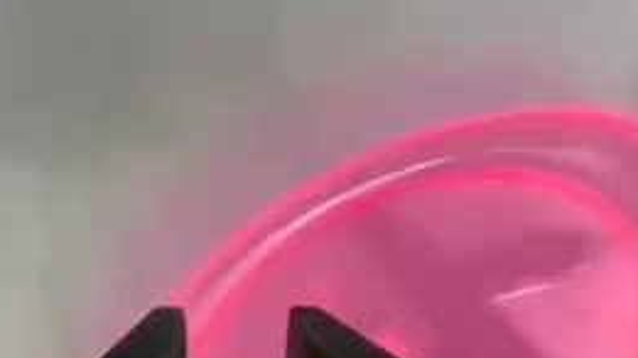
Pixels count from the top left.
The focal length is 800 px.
i need the depth for the surface at (587, 263)
Answer in millimeters. Reply in plain English. I'd say 169 millimeters.
Looking at this photo, is the surface at (543, 121) or the surface at (214, 106) farther from where the picture was taken? Reply in plain English. Probably the surface at (543, 121).
What's the length of the vector from the surface at (280, 239) to the surface at (587, 263), in millimeters? Reply in plain English. approx 66 millimeters
For this image, determine the depth of the surface at (280, 239). Answer in millimeters. Reply in plain English. The surface at (280, 239) sits about 139 millimeters away.
